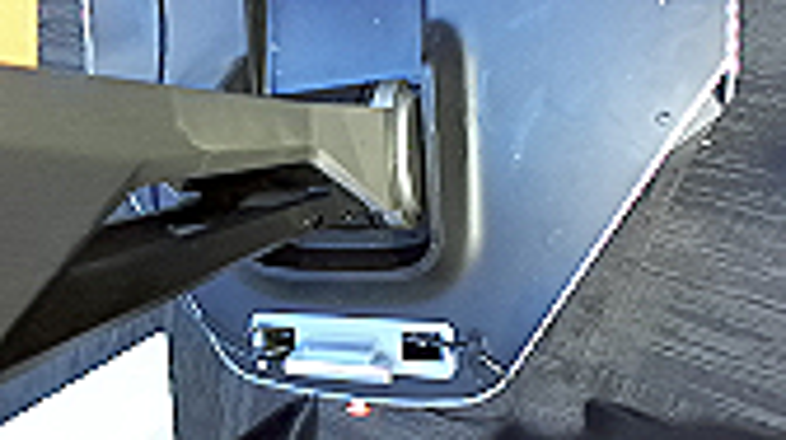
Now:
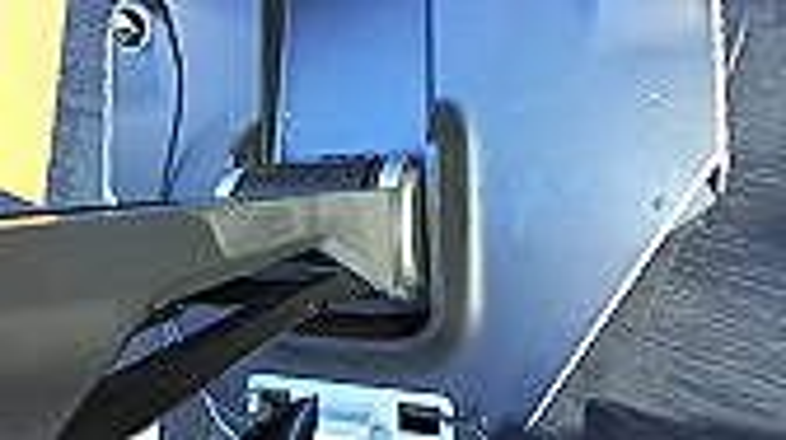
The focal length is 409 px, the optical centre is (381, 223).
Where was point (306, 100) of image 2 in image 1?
[294, 31]
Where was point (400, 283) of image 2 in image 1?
[397, 208]
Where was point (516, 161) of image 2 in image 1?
[515, 81]
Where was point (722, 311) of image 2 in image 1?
[723, 240]
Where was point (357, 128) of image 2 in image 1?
[350, 58]
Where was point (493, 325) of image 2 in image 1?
[493, 252]
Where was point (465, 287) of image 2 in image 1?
[464, 215]
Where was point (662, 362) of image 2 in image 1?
[661, 292]
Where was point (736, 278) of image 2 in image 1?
[736, 206]
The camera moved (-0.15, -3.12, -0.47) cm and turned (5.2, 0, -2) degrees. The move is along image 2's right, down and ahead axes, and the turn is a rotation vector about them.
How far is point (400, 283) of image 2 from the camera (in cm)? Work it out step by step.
Same point in image 1: (397, 208)
Lens distortion: small
Corrected for the turn = (397, 208) rotated by (-5.2, 0, 2) degrees = (397, 246)
Shift in y = 246 - 283 = -37 px
Pixels from centre = 246 - 223 = 23 px
Depth = (focal length * move down - pixels from centre * move ahead) / shift = (409 * (-3.12) - 23 * (-0.47)) / (-37) = (-1276.08 - (-10.81)) / (-37) = -1265.27 / (-37) = 34.2 cm
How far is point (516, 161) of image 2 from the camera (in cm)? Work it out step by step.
Same point in image 1: (515, 81)
Lens distortion: small
Corrected for the turn = (515, 81) rotated by (-5.2, 0, 2) degrees = (516, 126)
Shift in y = 126 - 161 = -35 px
Pixels from centre = 126 - 223 = -97 px
Depth = (focal length * move down - pixels from centre * move ahead) / shift = (409 * (-3.12) - (-97) * (-0.47)) / (-35) = (-1276.08 - 45.59) / (-35) = -1321.67 / (-35) = 37.8 cm
